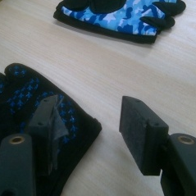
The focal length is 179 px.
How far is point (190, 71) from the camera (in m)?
0.14
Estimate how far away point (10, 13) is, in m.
0.22
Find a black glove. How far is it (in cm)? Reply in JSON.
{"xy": [1, 110], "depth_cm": 13.5}
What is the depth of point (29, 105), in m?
0.13
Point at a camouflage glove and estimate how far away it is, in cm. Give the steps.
Location: (121, 16)
Opposite edges: (59, 21), (174, 21)
Size in the image = 174 - 59 = 115 px
Real size: about 11.5 cm
Distance = focal length * real size / size in the image = 179 * 11.5 / 115 = 17.9 cm
